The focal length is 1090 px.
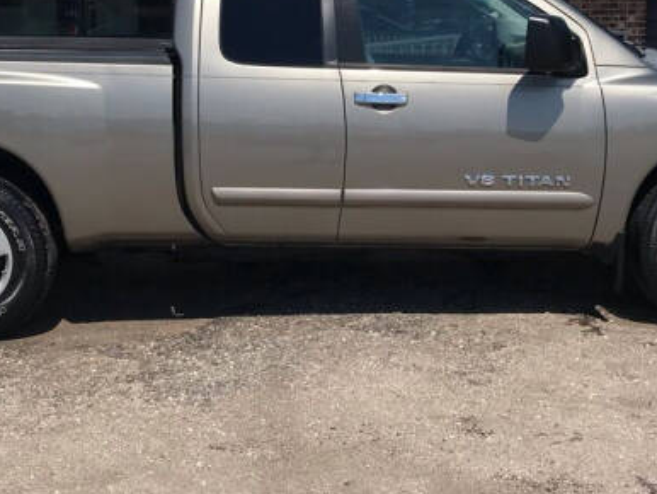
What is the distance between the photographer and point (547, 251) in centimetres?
528

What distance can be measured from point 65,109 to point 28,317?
3.26ft

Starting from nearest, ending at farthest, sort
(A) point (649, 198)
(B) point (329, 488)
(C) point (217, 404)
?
(B) point (329, 488)
(C) point (217, 404)
(A) point (649, 198)

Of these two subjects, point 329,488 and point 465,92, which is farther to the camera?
point 465,92

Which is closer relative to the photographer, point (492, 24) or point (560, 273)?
point (492, 24)

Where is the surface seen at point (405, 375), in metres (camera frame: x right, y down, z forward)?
(0.33, 0.54, 4.65)

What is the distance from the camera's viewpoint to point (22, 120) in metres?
4.93

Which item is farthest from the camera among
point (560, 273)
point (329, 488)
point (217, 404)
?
point (560, 273)

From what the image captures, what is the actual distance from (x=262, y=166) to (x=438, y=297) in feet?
4.47

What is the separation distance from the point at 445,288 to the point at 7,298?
232 cm

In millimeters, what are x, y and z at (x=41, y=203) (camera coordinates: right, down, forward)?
(-1363, -208, 5169)

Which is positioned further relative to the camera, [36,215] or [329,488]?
[36,215]

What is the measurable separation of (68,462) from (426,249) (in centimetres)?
211

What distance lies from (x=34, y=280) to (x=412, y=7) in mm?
2164

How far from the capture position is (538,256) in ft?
17.8

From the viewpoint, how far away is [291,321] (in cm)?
543

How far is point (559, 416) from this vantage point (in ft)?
13.8

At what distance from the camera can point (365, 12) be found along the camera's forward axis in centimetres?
505

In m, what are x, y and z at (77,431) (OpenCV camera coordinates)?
(-0.93, 0.68, 4.12)

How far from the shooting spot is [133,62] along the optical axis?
500 centimetres

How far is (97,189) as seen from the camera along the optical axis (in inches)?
198

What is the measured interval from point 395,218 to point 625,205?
1.08 m

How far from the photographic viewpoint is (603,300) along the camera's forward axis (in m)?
5.74
